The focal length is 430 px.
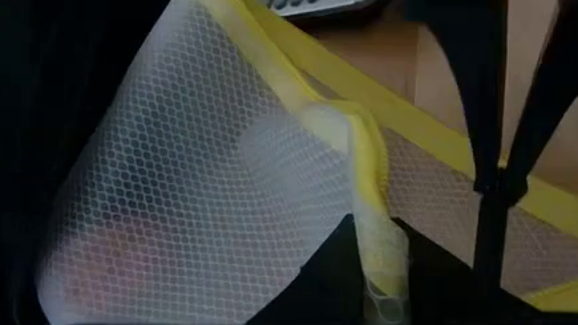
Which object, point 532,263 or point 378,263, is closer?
point 378,263

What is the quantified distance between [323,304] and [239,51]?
0.527ft

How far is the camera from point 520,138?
0.137 m

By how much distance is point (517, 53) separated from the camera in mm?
218

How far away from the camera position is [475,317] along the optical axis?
55 millimetres

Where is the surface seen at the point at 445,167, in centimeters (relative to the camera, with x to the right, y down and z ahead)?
(7.7, 0.3, 20.7)

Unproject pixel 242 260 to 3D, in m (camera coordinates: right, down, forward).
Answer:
(-0.020, 0.043, 0.193)

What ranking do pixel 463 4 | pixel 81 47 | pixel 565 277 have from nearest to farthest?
pixel 463 4
pixel 565 277
pixel 81 47

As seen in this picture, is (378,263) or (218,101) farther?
(218,101)

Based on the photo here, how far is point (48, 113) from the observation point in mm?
201

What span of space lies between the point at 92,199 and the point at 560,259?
20.7 cm

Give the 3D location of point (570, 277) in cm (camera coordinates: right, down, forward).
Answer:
(11.6, 4.8, 16.9)

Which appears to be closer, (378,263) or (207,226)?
(378,263)

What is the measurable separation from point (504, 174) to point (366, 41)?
5.87 inches

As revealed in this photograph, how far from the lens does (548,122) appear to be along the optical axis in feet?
0.424

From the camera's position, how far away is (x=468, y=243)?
19.1 centimetres

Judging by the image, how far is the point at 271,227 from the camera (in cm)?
19.3

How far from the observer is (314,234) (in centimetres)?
18.1

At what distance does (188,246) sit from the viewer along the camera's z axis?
0.658ft

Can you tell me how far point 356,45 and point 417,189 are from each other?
11.1 centimetres

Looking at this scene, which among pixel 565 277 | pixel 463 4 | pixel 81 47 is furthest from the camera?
pixel 81 47

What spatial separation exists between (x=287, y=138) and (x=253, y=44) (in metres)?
0.047

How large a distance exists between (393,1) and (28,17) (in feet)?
0.660
